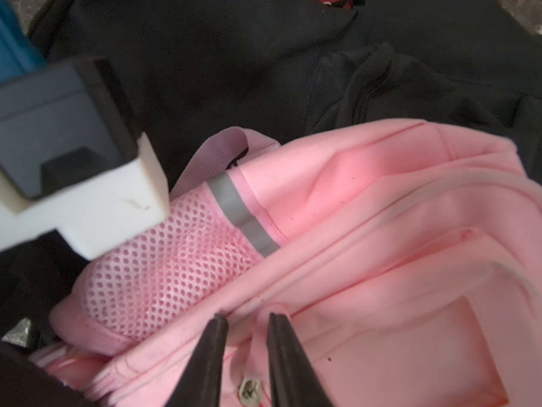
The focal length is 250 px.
**Question:** What advance is still needed to bring the fingertips level with the black bag at x=239, y=63? Give it in cm. Roughly is fine. Format: JSON
**Answer:** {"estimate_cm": 12}

**Question:** how much up/down does the arm need to go, in the gripper's frame, to face the black bag at x=239, y=63 straight on
Give it in cm. Roughly is fine. Format: JSON Count up as positive.
**Answer:** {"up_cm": 8}

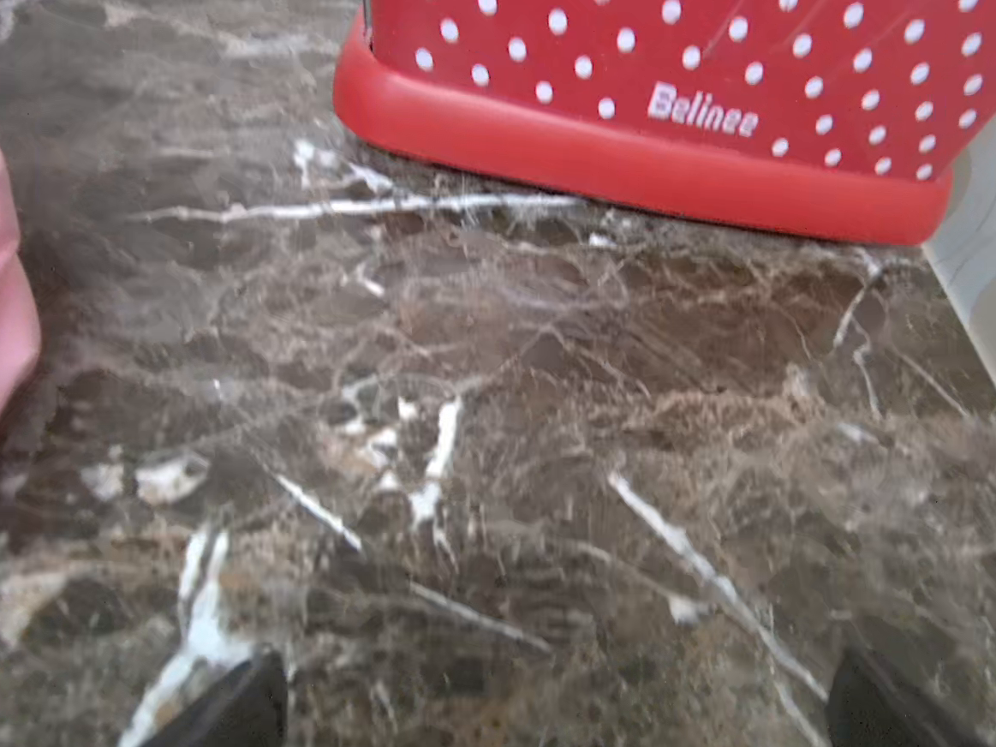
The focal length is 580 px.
**Question:** What advance is still needed to bring the fingertips level with the red polka-dot toaster at x=718, y=8? Give it in cm. Roughly is fine. Format: JSON
**Answer:** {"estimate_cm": 17}

**Question:** how much up/down does the arm need to go, in the gripper's frame, to face the red polka-dot toaster at x=718, y=8 straight on
Give it in cm. Roughly is fine. Format: JSON Positive means up.
**Answer:** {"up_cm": 10}

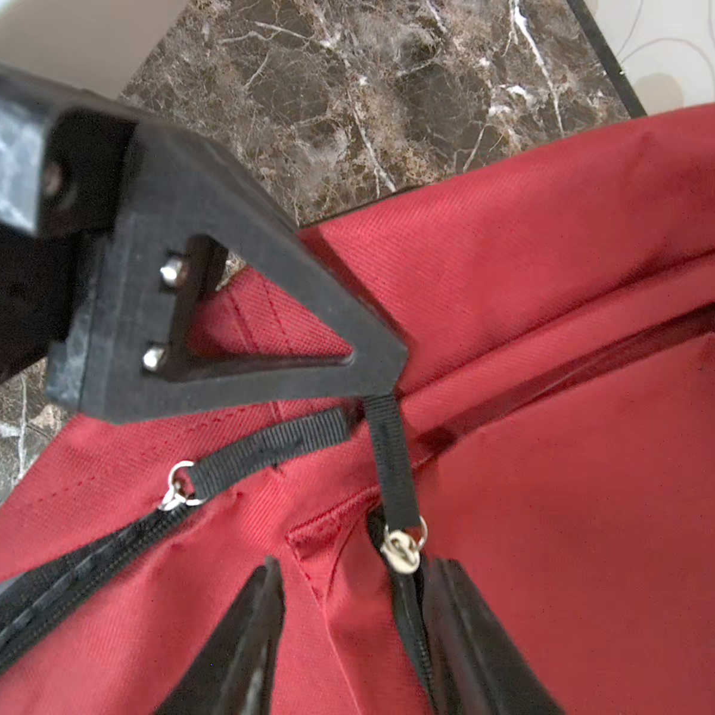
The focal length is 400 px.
**Question:** What advance is still needed to bring the fingertips level with the slider at x=401, y=552? Give it in cm. Roughly is fine. Format: JSON
**Answer:** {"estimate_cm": 2}

**Question:** how much up/down does the arm need to go, in the gripper's frame, to face the pull straps at x=390, y=462 straight on
Give it in cm. Roughly is fine. Format: JSON Count up as positive.
**Answer:** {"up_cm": 1}

